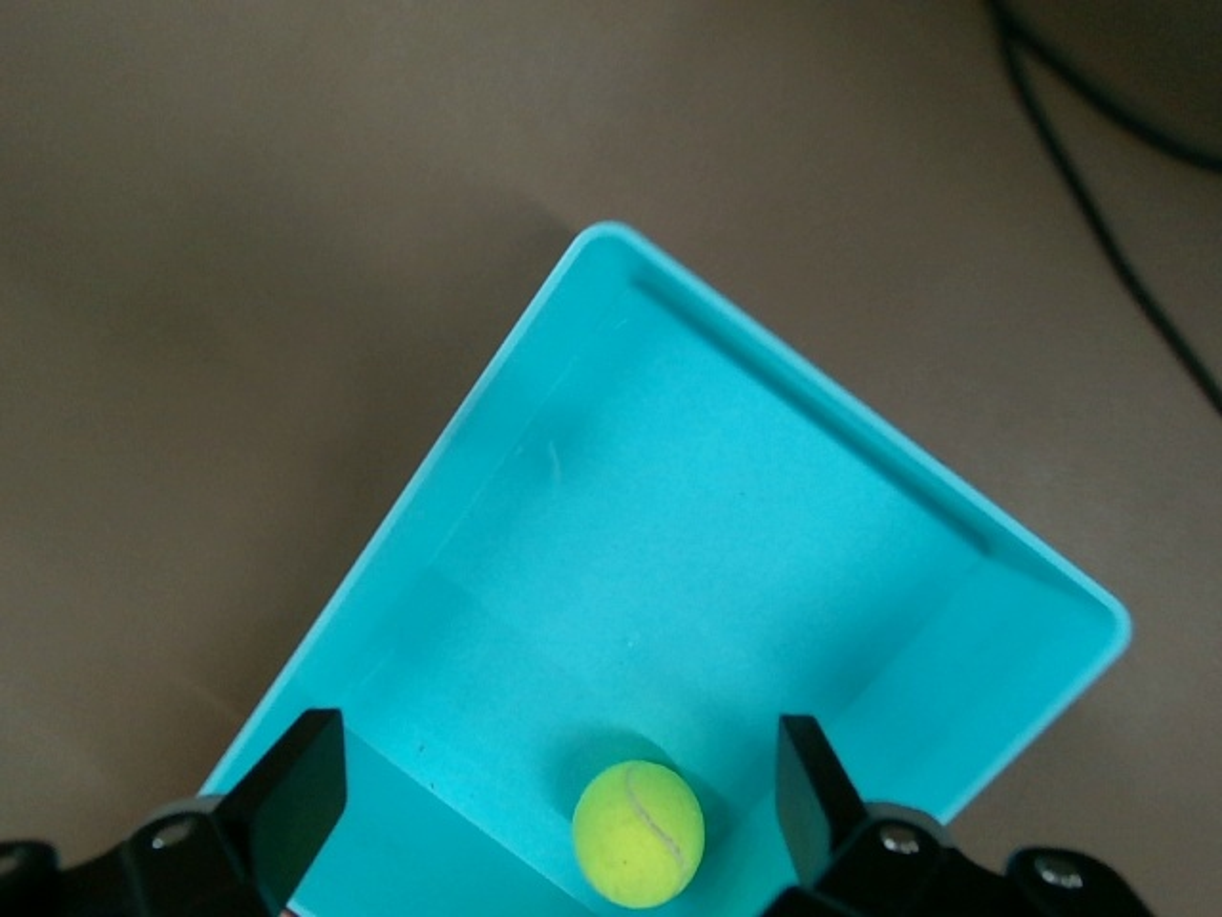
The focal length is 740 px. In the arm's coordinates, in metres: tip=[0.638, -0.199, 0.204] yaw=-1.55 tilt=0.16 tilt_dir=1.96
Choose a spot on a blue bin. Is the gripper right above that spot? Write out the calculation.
Blue bin: pixel (659, 545)
Spot straight below the gripper: (650, 512)
Gap right in the picture ~ 0.004 m
Gap up in the picture ~ -0.017 m
Picture right, in the arm's axes = (cos(yaw), sin(yaw)) = (cos(-1.55), sin(-1.55)) = (0.021, -1.000)
Picture up, in the arm's axes = (-sin(yaw), cos(yaw)) = (1.000, 0.021)
Move = gap right * picture right + gap up * picture up = 0.004 * (0.021, -1.000) + (-0.017) * (1.000, 0.021) = (-0.017, -0.004) m
Goal = tip + move = (0.638, -0.199) + (-0.017, -0.004) = (0.621, -0.203) m
Length of the move = sqrt((-0.017)**2 + (-0.004)**2) = 0.017 m
Lined up (within 0.02 m)? 0.017 < 0.02, so yes
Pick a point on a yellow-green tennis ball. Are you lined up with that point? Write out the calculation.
Yellow-green tennis ball: pixel (638, 820)
Spot straight below the gripper: (650, 512)
Gap right in the picture ~ -0.002 m
Gap up in the picture ~ -0.136 m
Picture right, in the arm's axes = (cos(yaw), sin(yaw)) = (cos(-1.55), sin(-1.55)) = (0.021, -1.000)
Picture up, in the arm's axes = (-sin(yaw), cos(yaw)) = (1.000, 0.021)
Move = gap right * picture right + gap up * picture up = -0.002 * (0.021, -1.000) + (-0.136) * (1.000, 0.021) = (-0.136, -0.001) m
Goal = tip + move = (0.638, -0.199) + (-0.136, -0.001) = (0.502, -0.200) m
Length of the move = sqrt((-0.136)**2 + (-0.001)**2) = 0.136 m
Lined up (within 0.02 m)? 0.136 >= 0.02, so no
